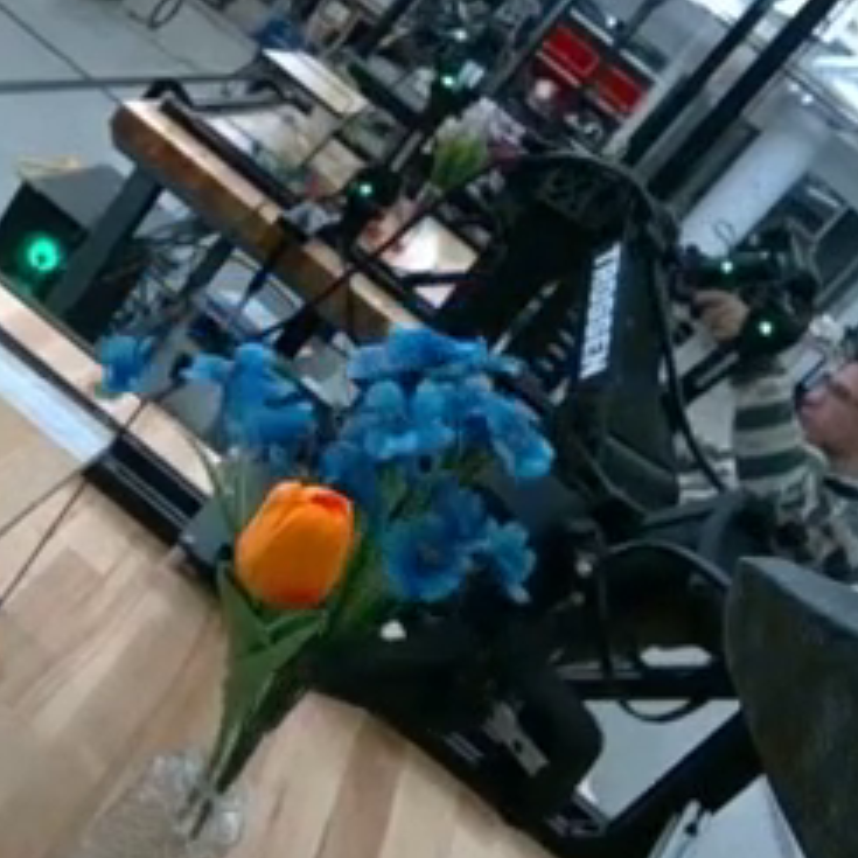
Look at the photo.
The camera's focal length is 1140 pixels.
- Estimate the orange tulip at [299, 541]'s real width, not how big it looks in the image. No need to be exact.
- About 4 centimetres.
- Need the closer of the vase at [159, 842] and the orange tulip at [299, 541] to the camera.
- The orange tulip sits closer.
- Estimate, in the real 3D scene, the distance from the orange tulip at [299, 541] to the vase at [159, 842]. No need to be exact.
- approx 21 centimetres
